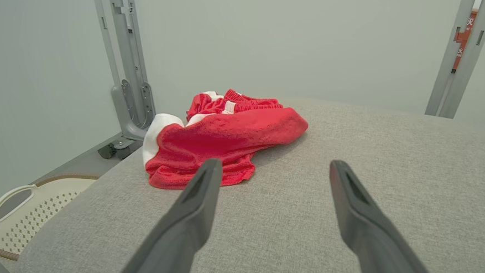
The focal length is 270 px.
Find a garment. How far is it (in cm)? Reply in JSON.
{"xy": [238, 124], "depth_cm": 30.0}
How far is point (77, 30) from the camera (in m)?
0.782
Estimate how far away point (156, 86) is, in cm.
105.8
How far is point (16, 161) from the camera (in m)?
0.684
